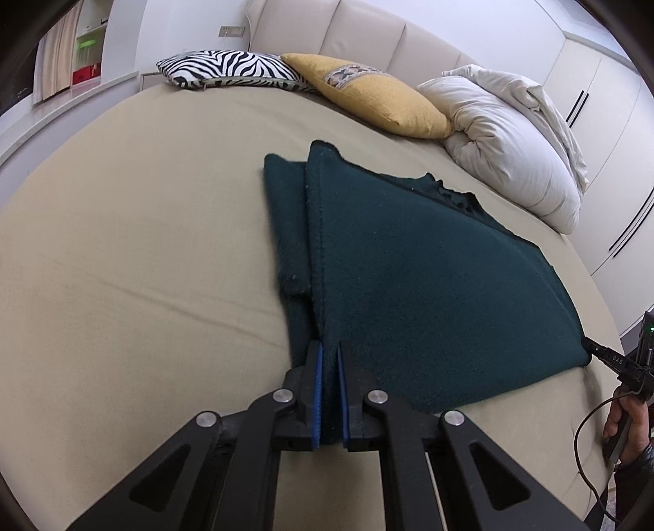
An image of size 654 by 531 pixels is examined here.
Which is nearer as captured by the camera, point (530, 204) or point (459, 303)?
point (459, 303)

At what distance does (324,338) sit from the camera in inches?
4.71

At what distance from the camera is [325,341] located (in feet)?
0.390

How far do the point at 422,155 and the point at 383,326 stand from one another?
0.417 m

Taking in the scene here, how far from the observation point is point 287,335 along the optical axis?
0.396 ft

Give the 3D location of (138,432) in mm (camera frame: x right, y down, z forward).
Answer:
(-79, 63, 68)

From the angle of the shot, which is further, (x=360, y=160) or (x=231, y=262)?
(x=360, y=160)

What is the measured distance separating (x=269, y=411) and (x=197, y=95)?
0.500 m

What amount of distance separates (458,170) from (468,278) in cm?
40.2

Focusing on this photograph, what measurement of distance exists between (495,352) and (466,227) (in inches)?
5.73

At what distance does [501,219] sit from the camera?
1.206ft

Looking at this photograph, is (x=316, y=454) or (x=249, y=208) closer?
(x=316, y=454)

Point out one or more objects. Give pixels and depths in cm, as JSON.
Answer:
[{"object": "beige bed sheet", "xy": [143, 253], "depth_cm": 11.9}]

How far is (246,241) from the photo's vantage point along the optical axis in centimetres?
14.9

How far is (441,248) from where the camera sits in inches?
7.88

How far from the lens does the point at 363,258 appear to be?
0.161 m

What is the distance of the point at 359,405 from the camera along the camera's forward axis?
76mm

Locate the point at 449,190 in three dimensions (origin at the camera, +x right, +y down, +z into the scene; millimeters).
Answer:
(177, -133, 313)
